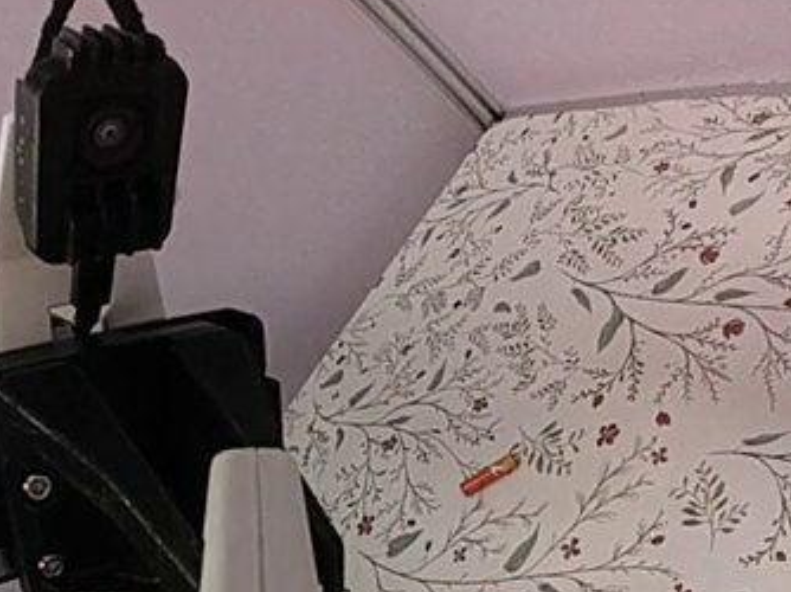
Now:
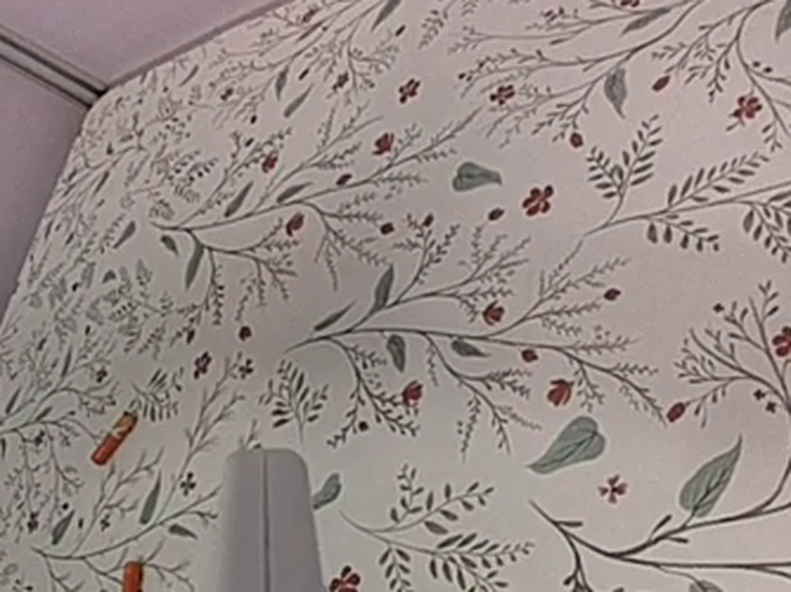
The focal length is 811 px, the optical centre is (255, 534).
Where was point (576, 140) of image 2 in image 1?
out of view
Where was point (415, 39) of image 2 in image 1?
out of view
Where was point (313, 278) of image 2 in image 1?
[749, 390]
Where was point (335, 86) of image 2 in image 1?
[789, 202]
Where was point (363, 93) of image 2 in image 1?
out of view
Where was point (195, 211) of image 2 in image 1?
[616, 276]
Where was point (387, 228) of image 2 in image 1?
out of view
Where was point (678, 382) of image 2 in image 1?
out of view
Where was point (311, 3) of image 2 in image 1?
[763, 106]
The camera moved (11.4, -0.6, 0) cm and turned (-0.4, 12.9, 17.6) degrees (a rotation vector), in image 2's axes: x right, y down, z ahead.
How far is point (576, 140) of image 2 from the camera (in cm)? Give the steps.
In image 1: out of view, so can't triangulate
Depth by eye ≈ 32.6 cm
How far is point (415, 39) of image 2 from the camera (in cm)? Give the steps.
In image 1: out of view, so can't triangulate
Depth by eye ≈ 42.8 cm
